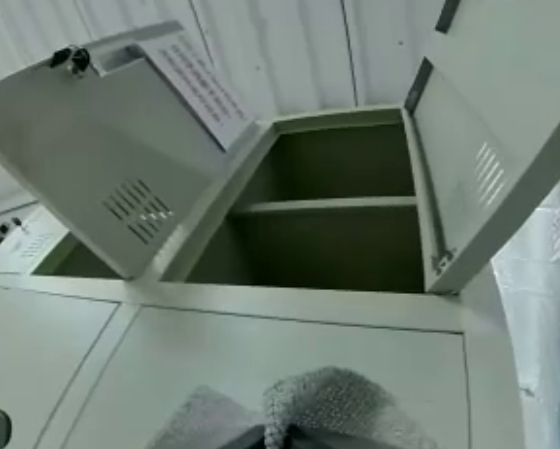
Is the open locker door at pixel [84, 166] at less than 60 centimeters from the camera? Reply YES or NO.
YES
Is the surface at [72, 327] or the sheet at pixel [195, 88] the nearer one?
the surface at [72, 327]
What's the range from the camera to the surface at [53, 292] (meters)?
0.305 meters
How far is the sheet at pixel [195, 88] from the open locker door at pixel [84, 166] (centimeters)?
25.6 centimeters
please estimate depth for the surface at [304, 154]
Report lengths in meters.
0.596 meters
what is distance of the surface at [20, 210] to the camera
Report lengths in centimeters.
274.3 centimeters
